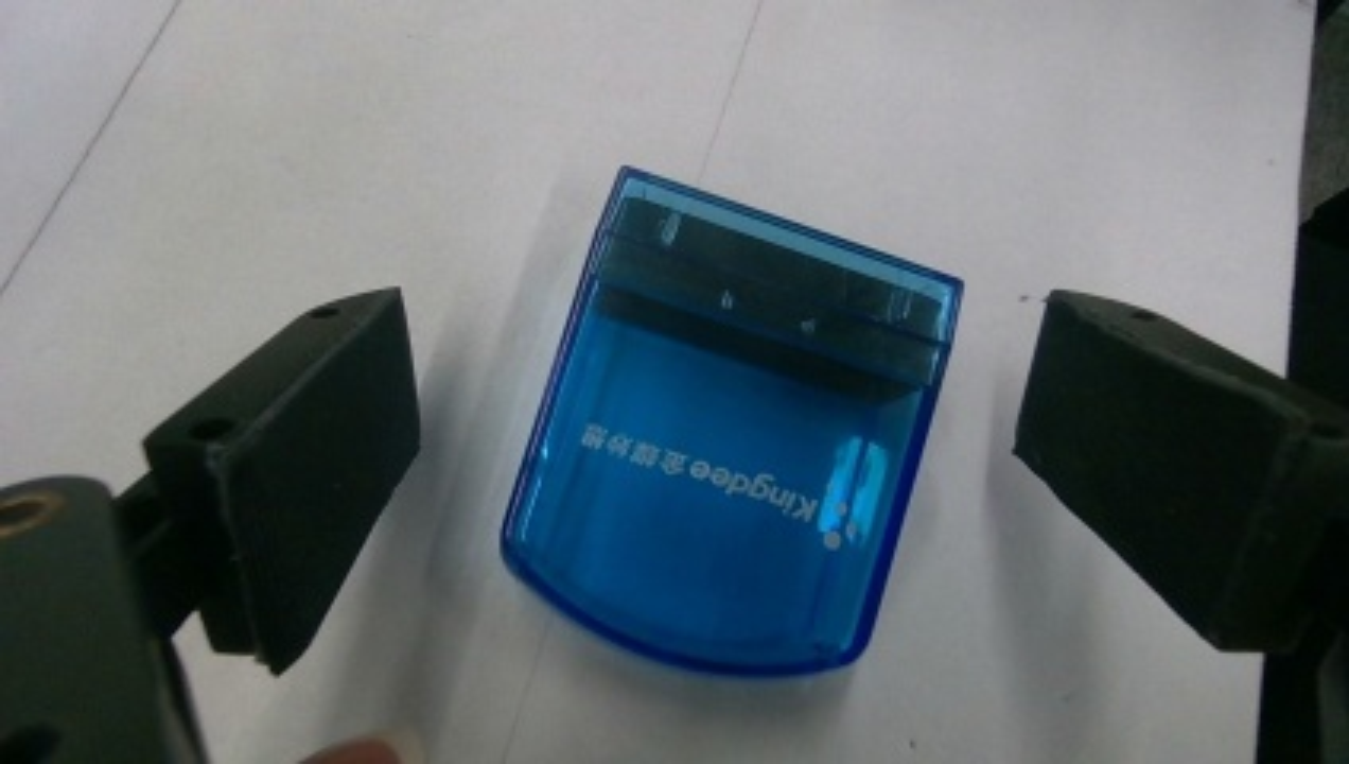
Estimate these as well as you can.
The width of the blue translucent case at (714, 485) is 1.9 inches.
